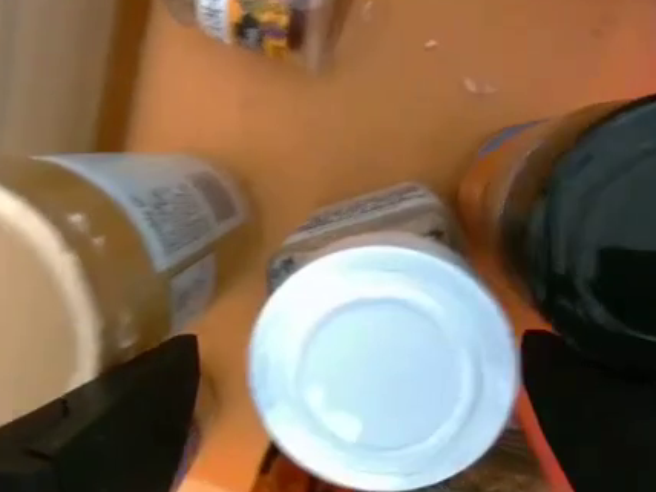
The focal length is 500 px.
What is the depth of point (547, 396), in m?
0.096
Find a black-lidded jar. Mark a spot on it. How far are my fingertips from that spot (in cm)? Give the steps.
Where the fingertips would meet: at (356, 348), depth ≈ 11.0 cm
Black-lidded jar: at (632, 200), depth ≈ 7.0 cm
Ahead = object depth − fingertip depth = 7.0 − 11.0 = -4.0 cm
Right of the fingertips ≈ 3.5 cm
Down from the fingertips ≈ -2.8 cm
Distance = √(ahead² + right² + down²) = √((-4.0)² + 3.5² + (-2.8)²) = 6.0 cm
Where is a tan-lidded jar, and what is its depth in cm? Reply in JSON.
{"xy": [16, 268], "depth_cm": 8.0}
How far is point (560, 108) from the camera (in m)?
0.161
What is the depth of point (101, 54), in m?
0.160
